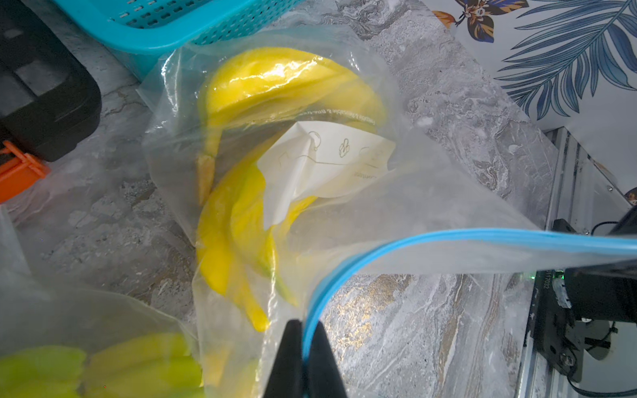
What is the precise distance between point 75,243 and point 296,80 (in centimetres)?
20.0

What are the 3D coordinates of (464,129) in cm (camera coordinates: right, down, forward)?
(21.7, -9.9, 40.9)

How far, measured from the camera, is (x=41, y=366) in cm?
12.7

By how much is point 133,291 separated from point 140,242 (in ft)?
0.108

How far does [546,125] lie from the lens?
0.561m

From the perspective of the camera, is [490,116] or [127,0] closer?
[127,0]

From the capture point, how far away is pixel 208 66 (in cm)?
20.6

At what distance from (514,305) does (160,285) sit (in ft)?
1.316

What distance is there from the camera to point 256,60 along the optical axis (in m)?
0.204

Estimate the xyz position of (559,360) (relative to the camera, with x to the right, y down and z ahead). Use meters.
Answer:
(0.291, 0.181, 0.352)

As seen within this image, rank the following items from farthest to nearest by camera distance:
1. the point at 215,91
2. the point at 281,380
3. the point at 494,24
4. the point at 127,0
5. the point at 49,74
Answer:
the point at 494,24 > the point at 127,0 > the point at 215,91 > the point at 49,74 > the point at 281,380

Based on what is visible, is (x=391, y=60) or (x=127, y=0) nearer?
(x=127, y=0)

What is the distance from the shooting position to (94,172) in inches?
7.91

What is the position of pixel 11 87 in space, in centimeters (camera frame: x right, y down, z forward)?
(-16.0, -5.4, 13.1)

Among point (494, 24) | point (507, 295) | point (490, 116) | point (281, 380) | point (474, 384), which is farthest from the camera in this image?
point (494, 24)

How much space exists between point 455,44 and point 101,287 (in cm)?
56.3

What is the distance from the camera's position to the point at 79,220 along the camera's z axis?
0.626 feet

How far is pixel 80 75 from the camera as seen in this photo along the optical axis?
0.523 ft

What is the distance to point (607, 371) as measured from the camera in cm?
39.4

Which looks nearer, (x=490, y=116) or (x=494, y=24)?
(x=490, y=116)

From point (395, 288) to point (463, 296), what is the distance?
0.316ft

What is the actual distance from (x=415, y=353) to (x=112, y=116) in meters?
0.345

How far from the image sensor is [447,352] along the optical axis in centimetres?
29.9
